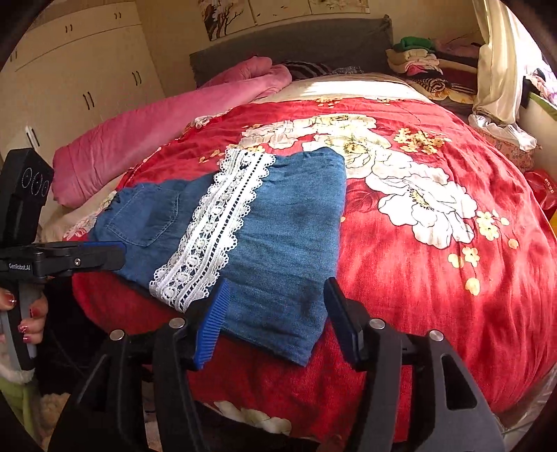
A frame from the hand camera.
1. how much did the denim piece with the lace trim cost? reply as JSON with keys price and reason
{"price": null, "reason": "can't tell the cost from the photo"}
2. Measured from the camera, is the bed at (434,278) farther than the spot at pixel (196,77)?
no
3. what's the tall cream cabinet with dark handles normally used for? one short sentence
It's normally used for storing clothes and household items.
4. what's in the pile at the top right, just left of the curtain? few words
folded fabrics or clothes
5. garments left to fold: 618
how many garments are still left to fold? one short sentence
There are 618 garments left to fold.
